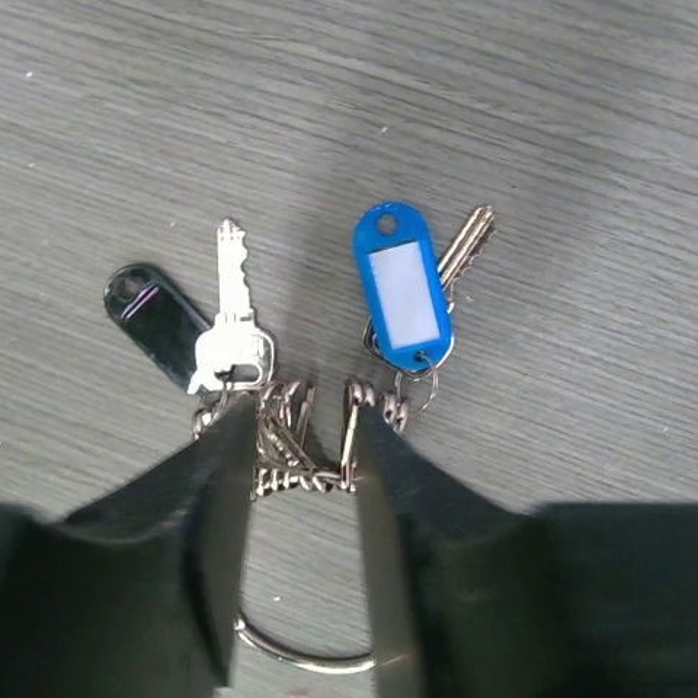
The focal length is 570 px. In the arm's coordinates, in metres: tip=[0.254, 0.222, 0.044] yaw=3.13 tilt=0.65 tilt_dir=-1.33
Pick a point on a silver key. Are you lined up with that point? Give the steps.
Silver key: at (234, 352)
Where the gripper would land, going straight down: (323, 382)
Gap right in the picture ≈ -0.028 m
Gap up in the picture ≈ 0.009 m
Picture right, in the arm's axes = (cos(yaw), sin(yaw)) = (cos(3.13), sin(3.13)) = (-1.000, 0.012)
Picture up, in the arm's axes = (-sin(yaw), cos(yaw)) = (-0.012, -1.000)
Move = gap right · picture right + gap up · picture up = -0.028 · (-1.000, 0.012) + 0.009 · (-0.012, -1.000) = (0.028, -0.009) m
Goal = tip + move = (0.254, 0.222) + (0.028, -0.009) = (0.282, 0.213) m
Length of the move = √(0.028² + (-0.009)²) = 0.029 m
Lined up (within 0.02 m)? 0.029 ≥ 0.02, so no
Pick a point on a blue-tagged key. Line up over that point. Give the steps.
Blue-tagged key: at (396, 262)
Where the gripper would land, going straight down: (323, 382)
Gap right in the picture ≈ 0.022 m
Gap up in the picture ≈ 0.038 m
Picture right, in the arm's axes = (cos(yaw), sin(yaw)) = (cos(3.13), sin(3.13)) = (-1.000, 0.012)
Picture up, in the arm's axes = (-sin(yaw), cos(yaw)) = (-0.012, -1.000)
Move = gap right · picture right + gap up · picture up = 0.022 · (-1.000, 0.012) + 0.038 · (-0.012, -1.000) = (-0.022, -0.038) m
Goal = tip + move = (0.254, 0.222) + (-0.022, -0.038) = (0.232, 0.184) m
Length of the move = √((-0.022)² + (-0.038)²) = 0.044 m
Lined up before moving (within 0.02 m)? 0.044 ≥ 0.02, so no
